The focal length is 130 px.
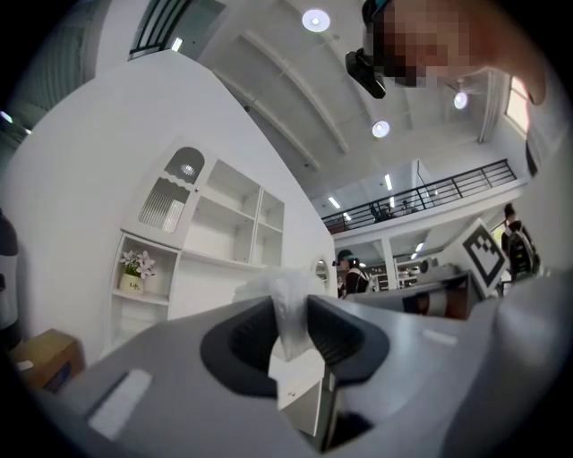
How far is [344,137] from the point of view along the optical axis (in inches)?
173.72

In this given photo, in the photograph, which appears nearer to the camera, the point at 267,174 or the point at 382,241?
the point at 267,174

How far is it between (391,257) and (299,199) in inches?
128.88

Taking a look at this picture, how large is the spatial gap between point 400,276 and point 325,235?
279.0 centimetres

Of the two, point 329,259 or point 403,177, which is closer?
point 329,259

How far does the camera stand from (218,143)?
1.12 meters

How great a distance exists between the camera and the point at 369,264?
616.1 cm

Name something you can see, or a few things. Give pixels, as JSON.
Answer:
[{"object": "wrap", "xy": [285, 291]}]

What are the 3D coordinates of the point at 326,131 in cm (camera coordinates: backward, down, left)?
(-440.4, -366.3, -144.2)

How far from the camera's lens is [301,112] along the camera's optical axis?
3803 millimetres

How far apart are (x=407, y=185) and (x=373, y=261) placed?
3.97 meters

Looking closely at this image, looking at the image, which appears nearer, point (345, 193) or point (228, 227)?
point (228, 227)

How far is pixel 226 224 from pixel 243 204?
26.3 cm

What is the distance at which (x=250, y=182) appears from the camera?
1.04 meters

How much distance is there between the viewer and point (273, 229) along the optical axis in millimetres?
1088

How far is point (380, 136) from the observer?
326.2 centimetres

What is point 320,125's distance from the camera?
165.63 inches

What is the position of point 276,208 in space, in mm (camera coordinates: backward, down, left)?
(-1335, -191, 122)
